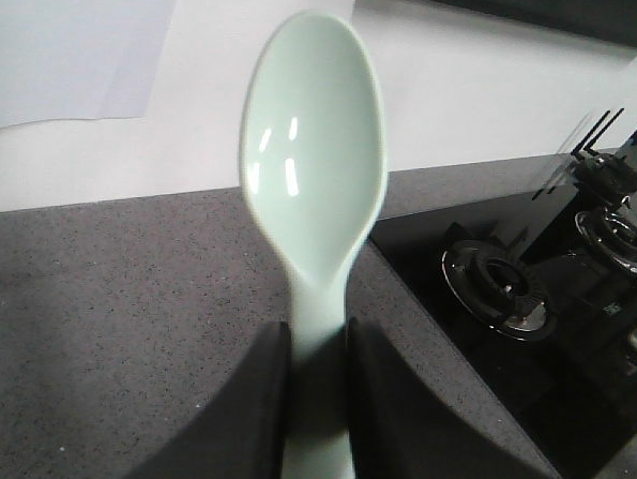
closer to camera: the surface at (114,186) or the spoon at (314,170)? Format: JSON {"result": "spoon at (314,170)"}
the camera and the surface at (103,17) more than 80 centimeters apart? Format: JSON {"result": false}
